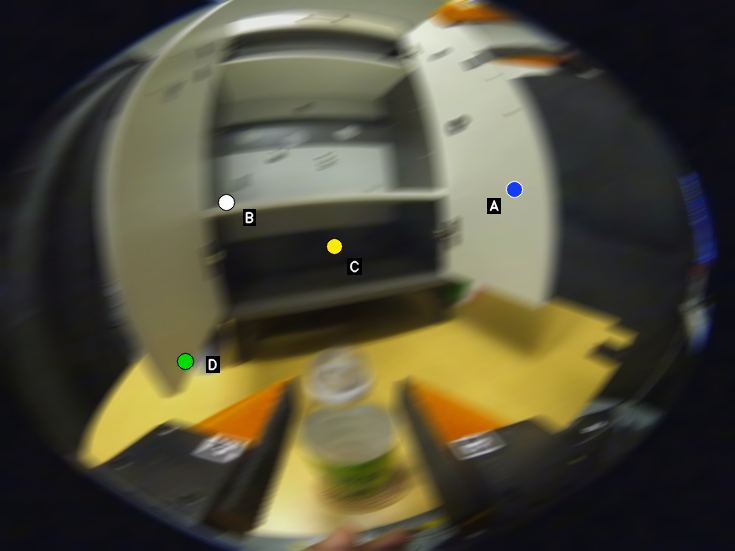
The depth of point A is 30.0 centimeters.
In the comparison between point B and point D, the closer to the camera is point D.
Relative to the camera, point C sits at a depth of 65.2 centimeters.
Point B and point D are 53.0 centimeters apart.
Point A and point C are 47.5 centimeters apart.
